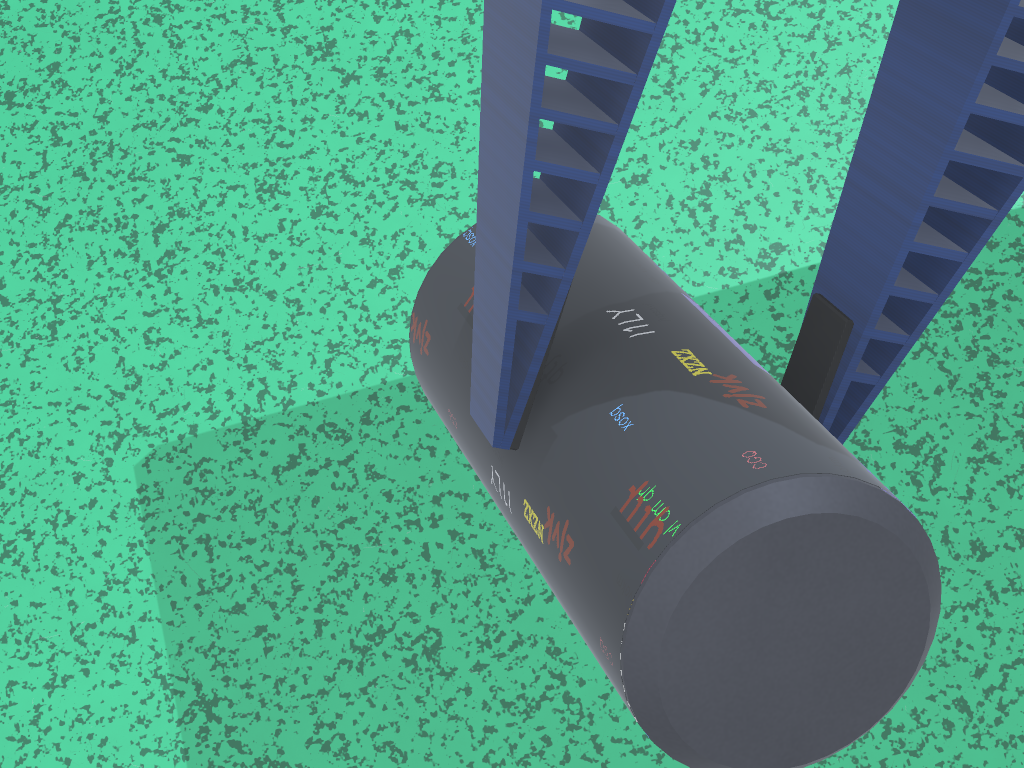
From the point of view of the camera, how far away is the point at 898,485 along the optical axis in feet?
4.829

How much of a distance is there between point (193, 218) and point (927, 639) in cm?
137.3

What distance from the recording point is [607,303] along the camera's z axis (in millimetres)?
365

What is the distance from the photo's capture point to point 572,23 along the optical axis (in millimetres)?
1685

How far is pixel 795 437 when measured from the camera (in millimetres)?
317

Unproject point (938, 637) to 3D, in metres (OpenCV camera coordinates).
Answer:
(0.295, 0.175, 1.419)

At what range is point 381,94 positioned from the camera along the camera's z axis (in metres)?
1.675

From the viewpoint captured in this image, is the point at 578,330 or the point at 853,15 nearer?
the point at 578,330

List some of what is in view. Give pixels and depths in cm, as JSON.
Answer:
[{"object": "can", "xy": [693, 518], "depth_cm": 30.2}]

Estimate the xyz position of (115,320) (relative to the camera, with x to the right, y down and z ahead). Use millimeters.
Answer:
(-311, -50, 1608)

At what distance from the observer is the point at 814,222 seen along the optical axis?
1576 millimetres

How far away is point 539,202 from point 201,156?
1.364 m

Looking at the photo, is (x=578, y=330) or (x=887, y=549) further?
(x=578, y=330)

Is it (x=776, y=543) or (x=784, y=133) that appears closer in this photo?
(x=776, y=543)

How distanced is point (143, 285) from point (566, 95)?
1318 mm

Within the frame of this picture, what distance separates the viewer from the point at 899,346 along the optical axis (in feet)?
1.196

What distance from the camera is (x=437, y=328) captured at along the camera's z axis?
39.9 cm

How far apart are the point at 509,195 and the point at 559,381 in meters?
0.036
